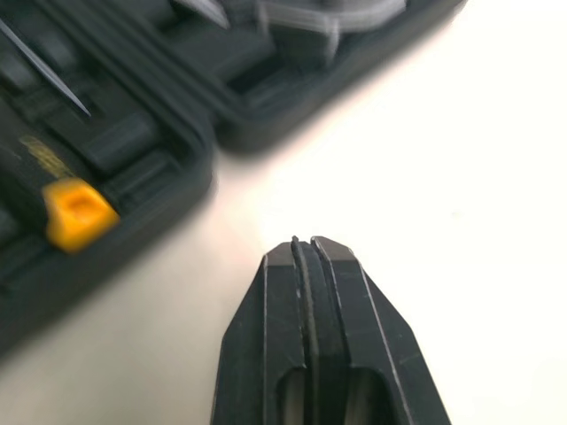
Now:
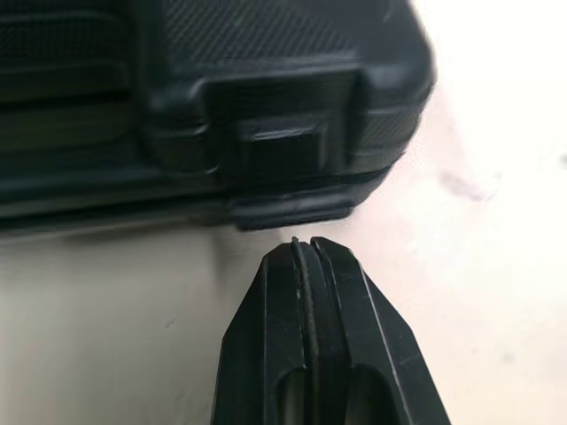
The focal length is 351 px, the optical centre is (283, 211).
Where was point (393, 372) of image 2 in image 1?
on the gripper
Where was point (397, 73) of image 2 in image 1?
moved
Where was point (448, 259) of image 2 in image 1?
hidden
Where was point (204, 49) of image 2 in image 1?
moved
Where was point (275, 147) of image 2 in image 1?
moved
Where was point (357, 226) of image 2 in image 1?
hidden
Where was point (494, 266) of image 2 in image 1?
hidden
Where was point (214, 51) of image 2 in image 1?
moved
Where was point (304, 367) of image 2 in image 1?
on the gripper
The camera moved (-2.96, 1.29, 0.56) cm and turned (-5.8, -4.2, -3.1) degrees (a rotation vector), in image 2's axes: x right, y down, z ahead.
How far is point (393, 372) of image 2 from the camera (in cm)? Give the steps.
In image 1: it moves with the camera, so can't triangulate
Estimated depth ≈ 5.6 cm
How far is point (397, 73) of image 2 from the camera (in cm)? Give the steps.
In image 1: it moved, so can't triangulate
Estimated depth ≈ 6.9 cm
